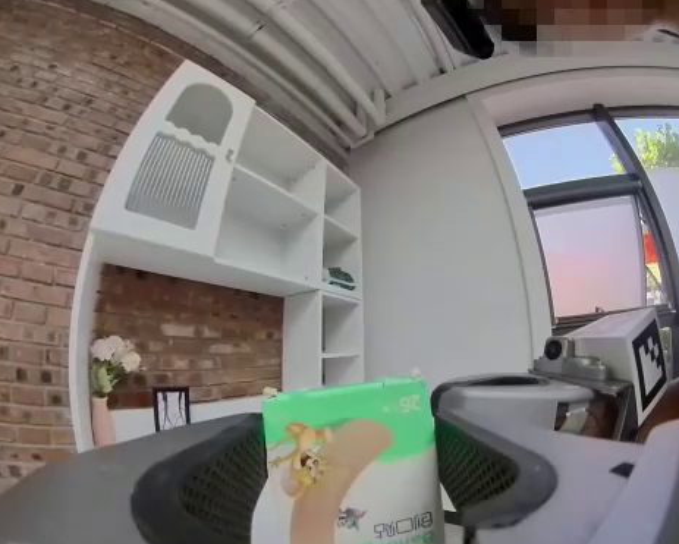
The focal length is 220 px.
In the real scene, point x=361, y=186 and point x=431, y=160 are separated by 0.56 m, point to point.
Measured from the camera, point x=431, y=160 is 1.40 m away.
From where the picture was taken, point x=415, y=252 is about 1.28 m away.
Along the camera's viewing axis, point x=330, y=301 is 1.02 m out.
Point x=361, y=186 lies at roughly 1.71 m from the camera.
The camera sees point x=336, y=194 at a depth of 1.30 m.
